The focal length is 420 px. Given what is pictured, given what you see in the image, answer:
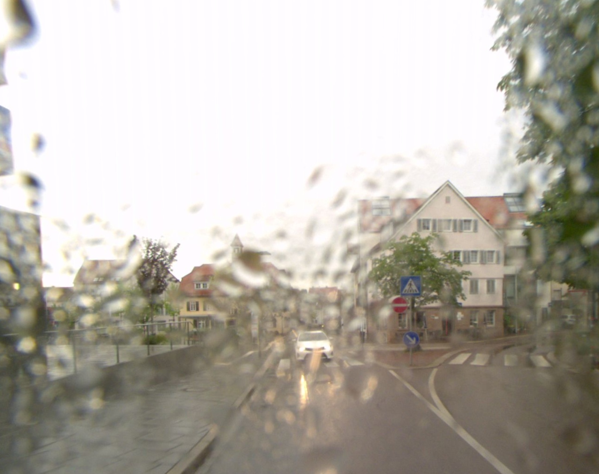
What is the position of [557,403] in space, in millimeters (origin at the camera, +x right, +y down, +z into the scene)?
(5128, 3233, 7662)

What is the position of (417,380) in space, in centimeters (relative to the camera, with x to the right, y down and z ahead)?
(337, 403, 1140)

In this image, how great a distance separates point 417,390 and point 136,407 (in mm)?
6432

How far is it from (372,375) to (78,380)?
8.62 meters

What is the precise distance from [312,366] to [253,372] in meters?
3.06

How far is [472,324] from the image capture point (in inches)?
1413

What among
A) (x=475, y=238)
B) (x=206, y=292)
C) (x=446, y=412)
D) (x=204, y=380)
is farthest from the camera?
(x=206, y=292)

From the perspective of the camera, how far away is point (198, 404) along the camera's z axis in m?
8.67

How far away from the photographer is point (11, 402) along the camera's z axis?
22.1ft

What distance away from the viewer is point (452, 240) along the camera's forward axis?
36.6m

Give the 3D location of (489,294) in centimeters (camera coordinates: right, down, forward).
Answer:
(1663, 498, 3614)

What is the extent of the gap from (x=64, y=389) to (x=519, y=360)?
16.0 metres

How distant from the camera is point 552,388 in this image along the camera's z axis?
9.61 metres

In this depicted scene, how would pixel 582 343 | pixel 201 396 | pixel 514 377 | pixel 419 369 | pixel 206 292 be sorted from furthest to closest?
pixel 206 292, pixel 582 343, pixel 419 369, pixel 514 377, pixel 201 396

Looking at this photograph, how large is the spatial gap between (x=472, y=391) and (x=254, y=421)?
5342 millimetres

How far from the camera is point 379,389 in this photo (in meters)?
10.2

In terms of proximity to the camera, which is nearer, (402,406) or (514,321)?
(402,406)

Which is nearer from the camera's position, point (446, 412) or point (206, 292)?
point (446, 412)

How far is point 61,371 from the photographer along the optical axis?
9783 millimetres

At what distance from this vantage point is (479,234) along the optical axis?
121 feet

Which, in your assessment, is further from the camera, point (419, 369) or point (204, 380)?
point (419, 369)

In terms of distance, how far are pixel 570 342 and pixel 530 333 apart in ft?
61.2

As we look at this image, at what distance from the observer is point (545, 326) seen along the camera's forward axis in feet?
146
